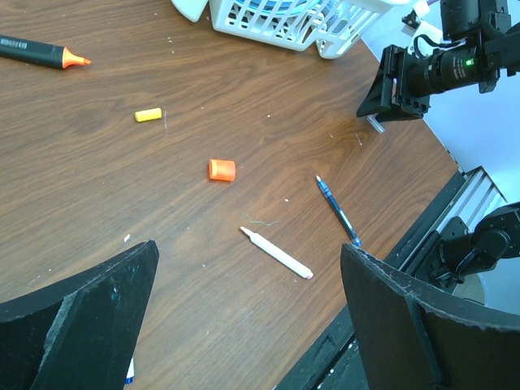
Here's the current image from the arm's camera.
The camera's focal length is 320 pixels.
The lateral correction needed for the blue pen at column 338, row 211 is to the right.
Measured along the approach axis, the fingertips are short of the white pen at column 291, row 263 by 127 mm.
The lateral offset of the white pen at column 291, row 263 from the gripper fingertips is 42 mm to the right.
The orange pen cap at column 223, row 170 is positioned to the gripper's left.
